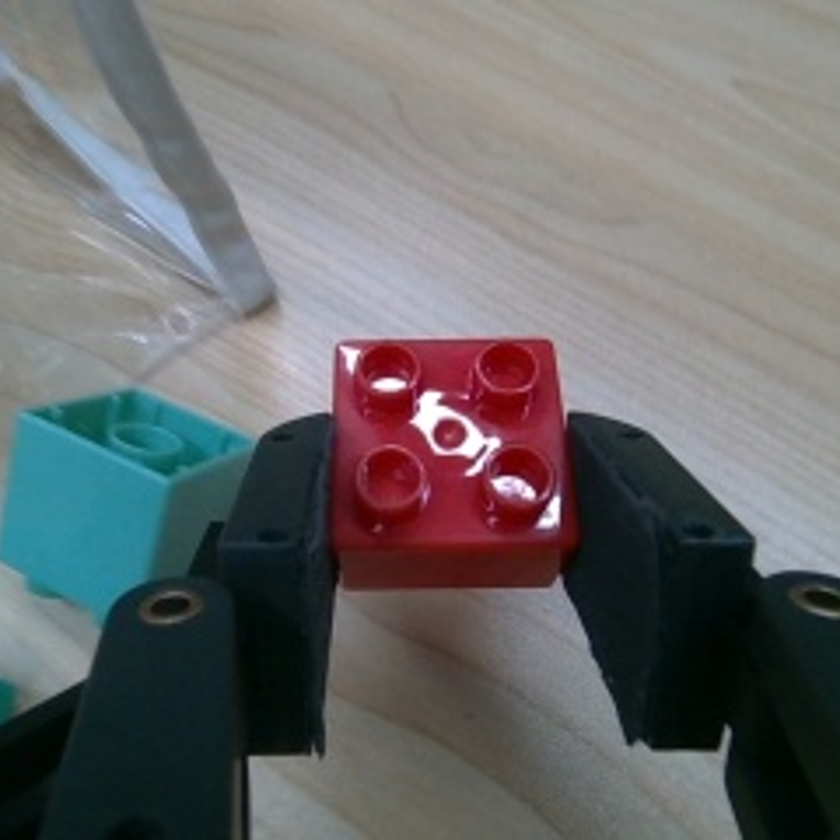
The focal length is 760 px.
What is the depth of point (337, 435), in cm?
10.0
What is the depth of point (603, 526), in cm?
8.5
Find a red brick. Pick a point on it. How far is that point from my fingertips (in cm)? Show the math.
Where the fingertips would meet: pixel (444, 465), depth ~ 11.2 cm
Red brick: pixel (453, 460), depth ~ 9.6 cm
Forward = object depth - fingertip depth = 9.6 - 11.2 = -1.6 cm
Right of the fingertips ~ 0.0 cm
Down from the fingertips ~ -0.2 cm
Straight-line distance = sqrt(forward**2 + right**2 + down**2) = sqrt((-1.6)**2 + 0.0**2 + (-0.2)**2) = 1.6 cm
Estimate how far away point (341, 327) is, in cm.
17.1
